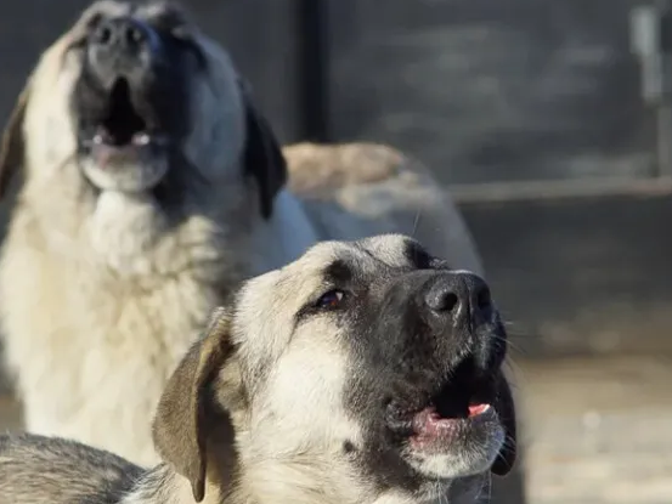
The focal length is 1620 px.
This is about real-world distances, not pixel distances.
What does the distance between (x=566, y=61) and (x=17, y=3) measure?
364 cm

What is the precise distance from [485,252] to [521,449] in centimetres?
541

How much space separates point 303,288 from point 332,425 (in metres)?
0.37

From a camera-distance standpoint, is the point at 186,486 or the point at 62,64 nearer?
the point at 186,486

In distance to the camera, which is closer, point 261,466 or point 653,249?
point 261,466

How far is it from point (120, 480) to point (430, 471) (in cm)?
114

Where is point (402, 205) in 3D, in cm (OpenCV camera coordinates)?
(25, -17, 606)

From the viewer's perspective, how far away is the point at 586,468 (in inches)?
319

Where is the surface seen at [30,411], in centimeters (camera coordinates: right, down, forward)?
(-103, 54, 544)

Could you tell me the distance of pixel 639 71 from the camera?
1095 cm

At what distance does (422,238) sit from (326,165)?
2.36 feet

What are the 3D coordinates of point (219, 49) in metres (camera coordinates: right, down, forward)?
(-0.42, -0.73, 5.79)

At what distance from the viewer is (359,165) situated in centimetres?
634

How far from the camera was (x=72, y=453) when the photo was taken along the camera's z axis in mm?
4391

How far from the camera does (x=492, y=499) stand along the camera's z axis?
536cm

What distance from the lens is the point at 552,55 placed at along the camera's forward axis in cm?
1088

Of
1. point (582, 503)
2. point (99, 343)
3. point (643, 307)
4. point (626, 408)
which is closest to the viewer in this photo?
point (99, 343)

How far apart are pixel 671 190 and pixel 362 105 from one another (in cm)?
215

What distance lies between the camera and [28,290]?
18.2 ft

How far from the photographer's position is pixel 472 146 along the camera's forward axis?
10915mm

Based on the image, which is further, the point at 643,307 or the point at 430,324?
the point at 643,307

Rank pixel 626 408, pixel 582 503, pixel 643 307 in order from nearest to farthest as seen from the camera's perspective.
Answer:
pixel 582 503 → pixel 626 408 → pixel 643 307

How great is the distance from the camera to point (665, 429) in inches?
345
